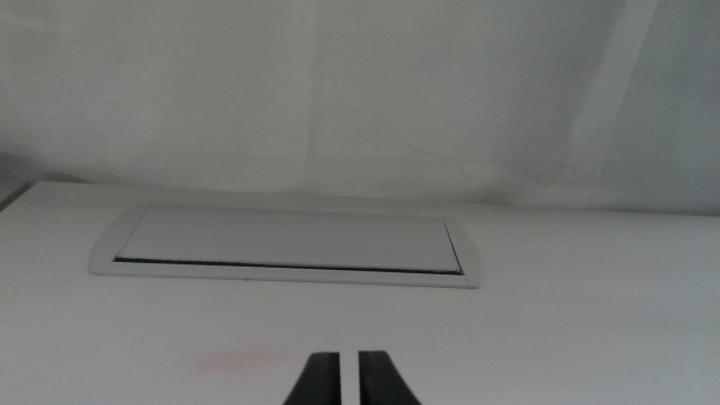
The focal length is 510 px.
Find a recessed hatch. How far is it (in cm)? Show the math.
Pixel: (169, 241)
Edges: (100, 238), (474, 251)
Span in the image = sqrt((474 - 100)**2 + (251 - 238)**2) = 374 px
Real span ~ 34.2 cm
Distance from the camera = focal length * real span / span in the image = 510 * 34.2 / 374 = 46.6 cm
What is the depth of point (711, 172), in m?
0.592
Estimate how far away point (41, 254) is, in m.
0.428
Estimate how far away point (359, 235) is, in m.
0.495
